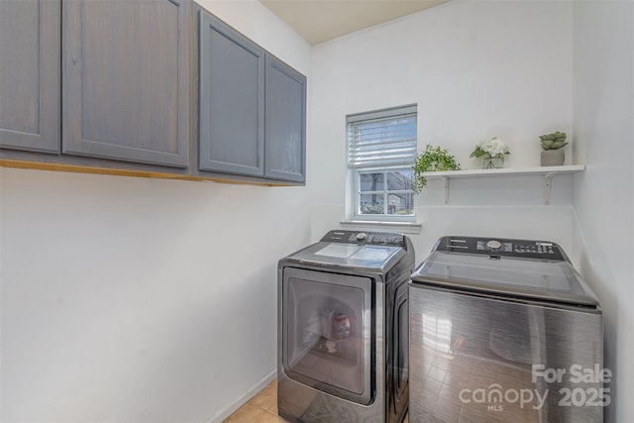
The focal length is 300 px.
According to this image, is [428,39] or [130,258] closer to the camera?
[130,258]

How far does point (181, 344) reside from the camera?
5.46 ft

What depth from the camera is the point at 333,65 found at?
8.81 feet

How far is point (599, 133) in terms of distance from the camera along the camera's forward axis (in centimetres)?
130

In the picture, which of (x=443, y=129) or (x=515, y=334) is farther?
(x=443, y=129)

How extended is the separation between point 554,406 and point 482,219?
122cm

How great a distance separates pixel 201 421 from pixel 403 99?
8.59 feet

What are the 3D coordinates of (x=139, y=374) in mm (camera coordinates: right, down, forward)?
(-877, 806, 1457)

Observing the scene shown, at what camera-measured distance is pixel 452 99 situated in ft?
7.12

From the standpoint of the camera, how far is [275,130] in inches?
69.3

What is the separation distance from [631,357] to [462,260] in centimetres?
75

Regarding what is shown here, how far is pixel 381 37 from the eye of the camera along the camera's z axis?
2.45m

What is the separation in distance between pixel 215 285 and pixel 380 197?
1.53m

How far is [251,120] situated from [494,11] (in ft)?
6.11

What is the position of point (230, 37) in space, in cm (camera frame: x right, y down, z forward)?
(-42, -84, 143)

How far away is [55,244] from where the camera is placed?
1.16 metres

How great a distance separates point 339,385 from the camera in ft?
5.65

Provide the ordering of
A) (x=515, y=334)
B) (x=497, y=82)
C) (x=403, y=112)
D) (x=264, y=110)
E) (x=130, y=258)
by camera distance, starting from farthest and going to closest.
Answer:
(x=403, y=112) → (x=497, y=82) → (x=264, y=110) → (x=130, y=258) → (x=515, y=334)

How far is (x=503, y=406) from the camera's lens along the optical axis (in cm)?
115

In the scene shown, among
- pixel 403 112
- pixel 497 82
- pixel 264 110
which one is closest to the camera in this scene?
pixel 264 110

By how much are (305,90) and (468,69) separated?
3.87 feet

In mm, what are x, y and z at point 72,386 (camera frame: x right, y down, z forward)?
(-1013, 728, 1226)

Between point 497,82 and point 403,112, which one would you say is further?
point 403,112
